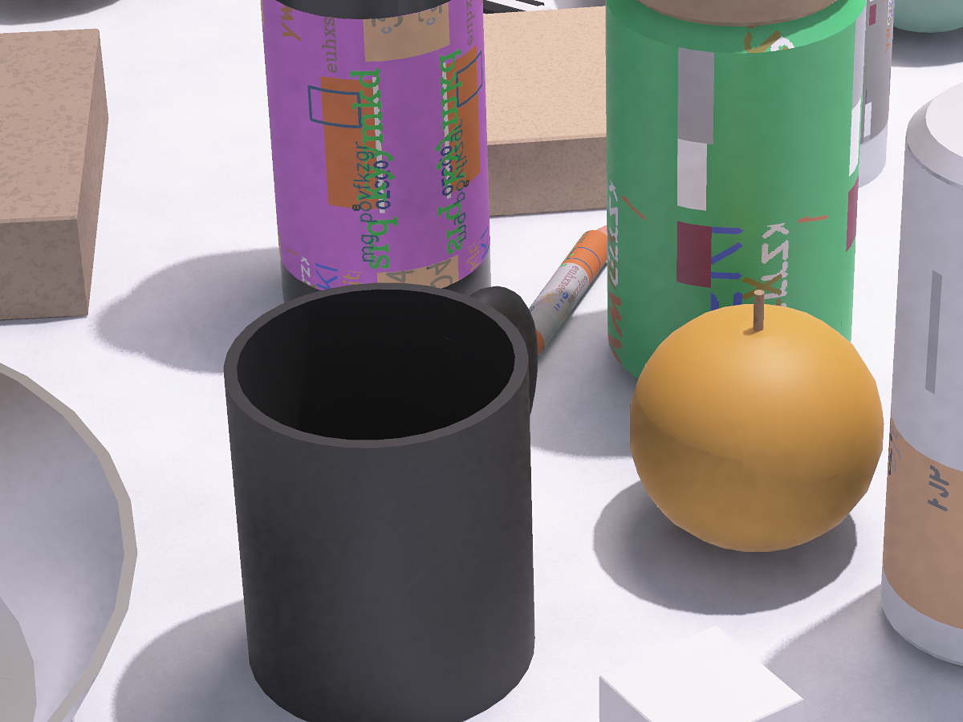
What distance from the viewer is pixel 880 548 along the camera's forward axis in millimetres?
749

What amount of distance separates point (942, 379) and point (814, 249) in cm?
11.7

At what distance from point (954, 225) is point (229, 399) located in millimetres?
163

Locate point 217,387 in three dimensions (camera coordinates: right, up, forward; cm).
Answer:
(-7.2, -0.7, 81.9)

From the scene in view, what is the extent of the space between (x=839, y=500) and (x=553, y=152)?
7.62 inches

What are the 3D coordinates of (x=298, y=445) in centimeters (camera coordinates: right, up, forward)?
(-4.0, -1.8, 65.5)

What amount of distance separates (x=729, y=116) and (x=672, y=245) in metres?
0.042

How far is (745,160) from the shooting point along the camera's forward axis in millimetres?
756

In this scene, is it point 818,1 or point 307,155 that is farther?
point 307,155

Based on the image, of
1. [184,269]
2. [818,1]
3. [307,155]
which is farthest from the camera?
[184,269]

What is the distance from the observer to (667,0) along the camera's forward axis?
74.2 centimetres

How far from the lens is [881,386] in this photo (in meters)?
0.810

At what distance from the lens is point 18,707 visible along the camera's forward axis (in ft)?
2.296

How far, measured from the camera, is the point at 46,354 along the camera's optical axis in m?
0.835

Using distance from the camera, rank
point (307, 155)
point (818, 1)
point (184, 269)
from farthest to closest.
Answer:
point (184, 269)
point (307, 155)
point (818, 1)

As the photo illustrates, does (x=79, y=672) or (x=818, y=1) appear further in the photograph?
(x=818, y=1)

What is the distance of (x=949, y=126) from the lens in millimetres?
652

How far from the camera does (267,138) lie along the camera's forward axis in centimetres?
93.7

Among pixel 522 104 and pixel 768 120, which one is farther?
pixel 522 104

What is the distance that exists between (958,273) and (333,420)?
0.159 metres

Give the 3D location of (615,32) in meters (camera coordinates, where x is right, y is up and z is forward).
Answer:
(0.034, 0.083, 0.760)

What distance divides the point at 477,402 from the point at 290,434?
69 mm

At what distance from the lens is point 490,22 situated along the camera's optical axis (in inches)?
37.14
